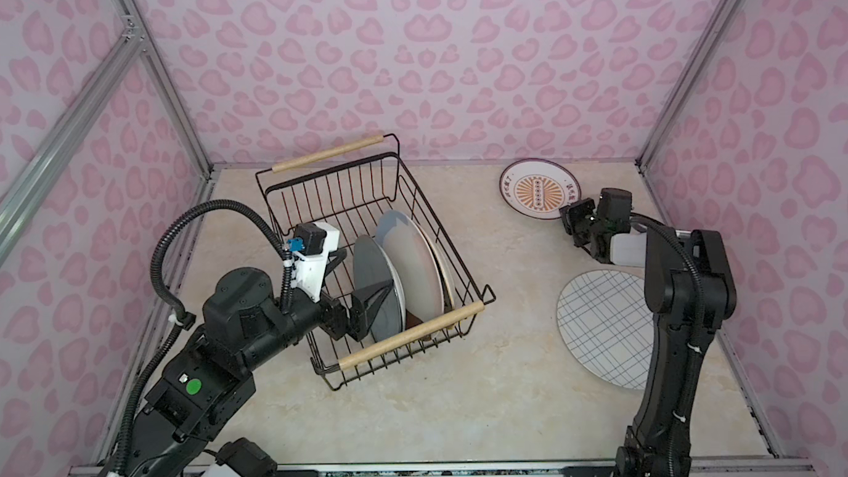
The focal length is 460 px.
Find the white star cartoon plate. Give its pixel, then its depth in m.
(442, 272), 0.785 m
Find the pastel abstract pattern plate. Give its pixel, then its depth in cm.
(424, 291), 84.1 cm
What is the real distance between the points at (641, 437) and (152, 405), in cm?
64.0
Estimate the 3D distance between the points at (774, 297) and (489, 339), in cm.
52.6
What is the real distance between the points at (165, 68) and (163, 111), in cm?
10.4
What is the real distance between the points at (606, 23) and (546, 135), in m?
0.312
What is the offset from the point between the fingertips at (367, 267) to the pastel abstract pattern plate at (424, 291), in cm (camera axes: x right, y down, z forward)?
8.9, 7.2, 19.2
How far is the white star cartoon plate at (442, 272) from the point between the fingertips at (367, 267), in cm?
18.2
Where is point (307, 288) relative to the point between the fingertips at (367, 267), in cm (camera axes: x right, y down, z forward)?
-6.7, 1.4, -8.5
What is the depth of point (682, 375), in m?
0.625
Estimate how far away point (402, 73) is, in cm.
106.3
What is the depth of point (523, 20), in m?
0.974
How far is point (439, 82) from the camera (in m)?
1.085
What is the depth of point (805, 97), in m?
0.787
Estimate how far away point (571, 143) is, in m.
1.226
